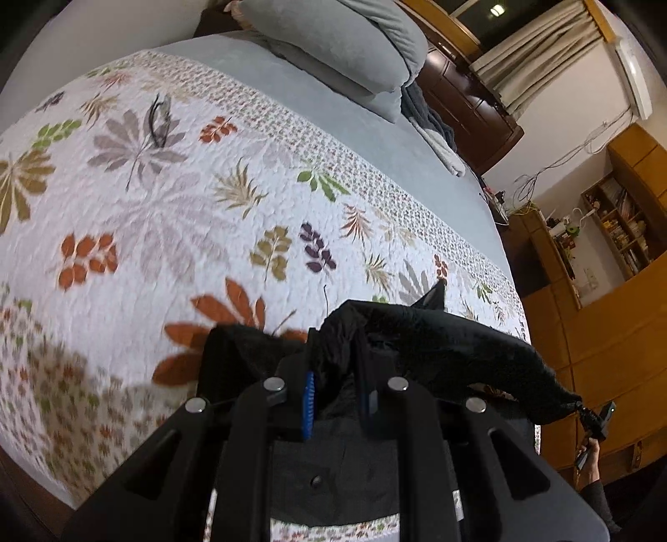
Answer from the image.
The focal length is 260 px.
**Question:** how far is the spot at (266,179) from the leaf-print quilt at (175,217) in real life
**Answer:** 17.5 centimeters

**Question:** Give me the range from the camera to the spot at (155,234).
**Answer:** 23.3 centimeters

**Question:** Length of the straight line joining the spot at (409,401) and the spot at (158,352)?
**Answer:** 22.5 centimeters

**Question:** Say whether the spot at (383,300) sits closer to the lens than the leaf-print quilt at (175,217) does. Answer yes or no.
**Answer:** no

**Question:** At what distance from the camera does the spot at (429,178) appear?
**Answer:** 89.5 centimeters

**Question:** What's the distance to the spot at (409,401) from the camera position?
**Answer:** 6.8 centimeters

